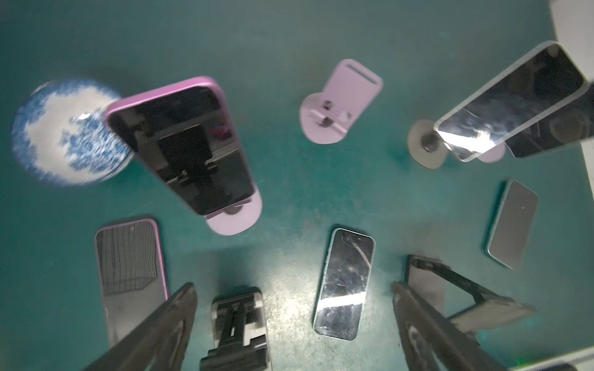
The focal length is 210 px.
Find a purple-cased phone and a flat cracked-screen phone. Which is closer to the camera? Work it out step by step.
Purple-cased phone: at (183, 144), depth ~ 15.6 cm
Flat cracked-screen phone: at (344, 286), depth ~ 31.5 cm
Comparison: 15.6 < 31.5
Closer to the camera: purple-cased phone
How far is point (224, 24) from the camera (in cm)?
33.6
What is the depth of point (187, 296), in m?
0.09
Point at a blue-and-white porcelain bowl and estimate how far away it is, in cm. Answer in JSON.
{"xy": [64, 132], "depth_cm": 25.8}
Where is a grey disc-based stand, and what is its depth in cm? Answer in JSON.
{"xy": [428, 147], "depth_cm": 37.2}
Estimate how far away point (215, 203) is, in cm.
22.9
